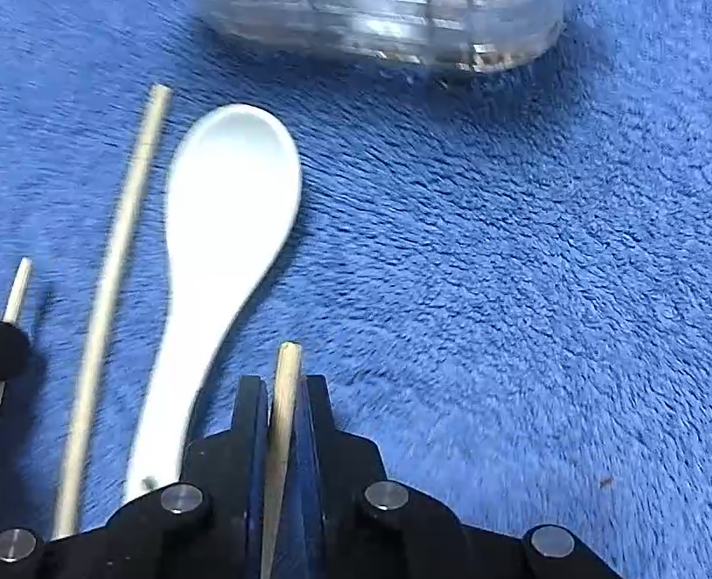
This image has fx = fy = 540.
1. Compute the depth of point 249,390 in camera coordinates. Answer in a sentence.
Its depth is about 11.4 centimetres.
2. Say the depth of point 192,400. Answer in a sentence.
Point 192,400 sits about 13.9 centimetres away.
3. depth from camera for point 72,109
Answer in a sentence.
Point 72,109 sits about 19.1 centimetres away.
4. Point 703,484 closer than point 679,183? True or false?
true
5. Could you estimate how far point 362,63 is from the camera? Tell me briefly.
Approximately 16.9 centimetres.
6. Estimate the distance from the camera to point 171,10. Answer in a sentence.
Its depth is about 20.2 centimetres.
